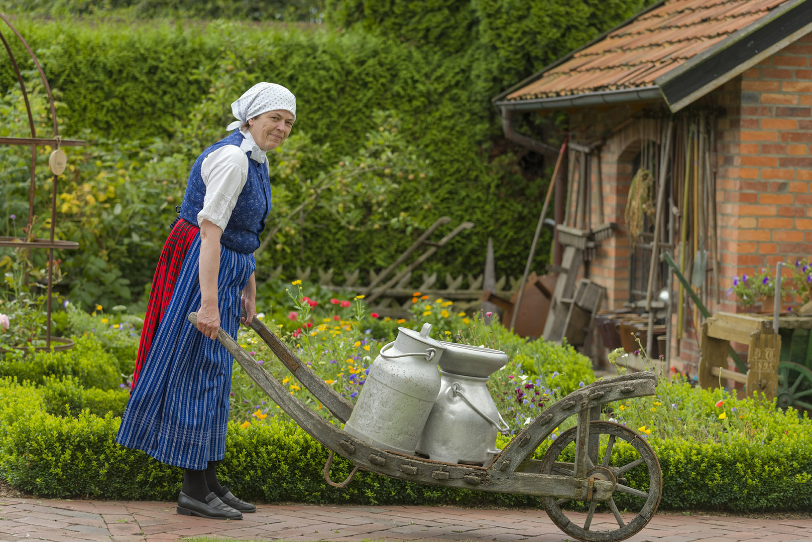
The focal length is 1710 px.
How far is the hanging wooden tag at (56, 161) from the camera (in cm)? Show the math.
Edges: (59, 148), (55, 175)
True size ≈ 17.7 cm
Apparent size = √((59 − 55)² + (175 − 148)²) = 27 px
Distance from the camera = focal length × true size / apparent size = 1710 × 17.7 / 27 = 1121.0 cm
